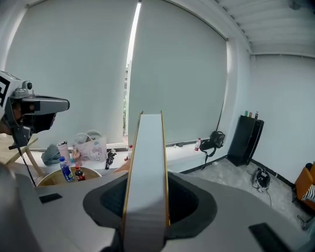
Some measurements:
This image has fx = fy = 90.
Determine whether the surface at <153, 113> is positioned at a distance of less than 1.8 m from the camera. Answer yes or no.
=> Yes
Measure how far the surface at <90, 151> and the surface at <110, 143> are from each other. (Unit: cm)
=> About 27.5 cm
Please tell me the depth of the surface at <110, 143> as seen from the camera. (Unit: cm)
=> About 100.0 cm
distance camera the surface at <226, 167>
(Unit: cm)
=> About 149.3 cm
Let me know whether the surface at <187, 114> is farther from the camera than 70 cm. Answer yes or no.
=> Yes
